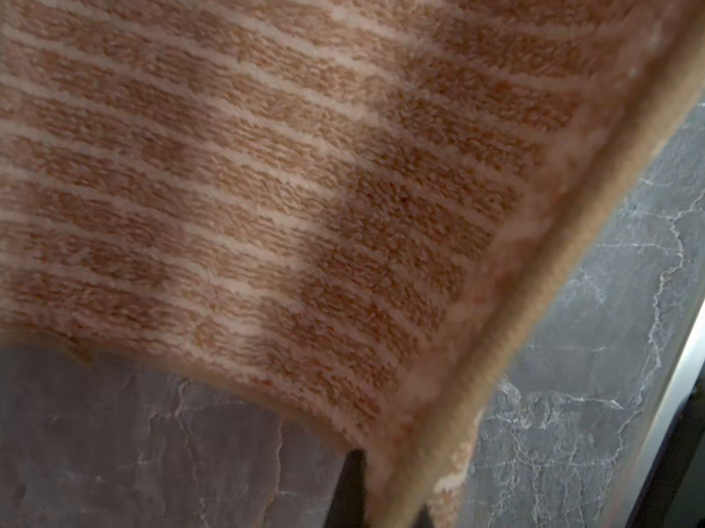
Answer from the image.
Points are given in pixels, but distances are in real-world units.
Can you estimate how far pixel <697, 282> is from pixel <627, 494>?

About 7.7 centimetres.

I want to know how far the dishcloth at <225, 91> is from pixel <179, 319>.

About 7.1 centimetres.

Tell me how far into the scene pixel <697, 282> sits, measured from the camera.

About 14.6 centimetres.

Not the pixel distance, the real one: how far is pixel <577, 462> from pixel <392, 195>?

About 11.5 centimetres.

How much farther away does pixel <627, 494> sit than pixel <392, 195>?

About 3.6 centimetres.

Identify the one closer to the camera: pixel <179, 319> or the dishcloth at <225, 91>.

The dishcloth at <225, 91>.

